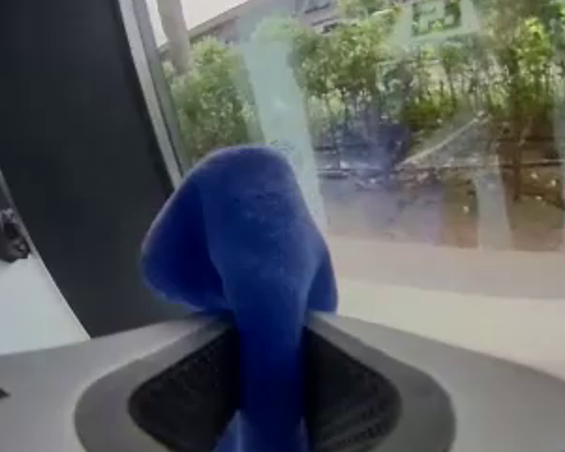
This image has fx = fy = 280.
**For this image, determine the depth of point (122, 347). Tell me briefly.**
Point (122, 347) sits about 7cm away.

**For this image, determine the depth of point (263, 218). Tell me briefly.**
Point (263, 218) sits about 10cm away.

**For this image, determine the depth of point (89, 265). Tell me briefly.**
Point (89, 265) sits about 23cm away.

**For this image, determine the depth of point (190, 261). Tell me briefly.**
Point (190, 261) sits about 11cm away.

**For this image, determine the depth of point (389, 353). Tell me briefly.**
Point (389, 353) sits about 7cm away.

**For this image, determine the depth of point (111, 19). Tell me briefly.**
Point (111, 19) sits about 16cm away.

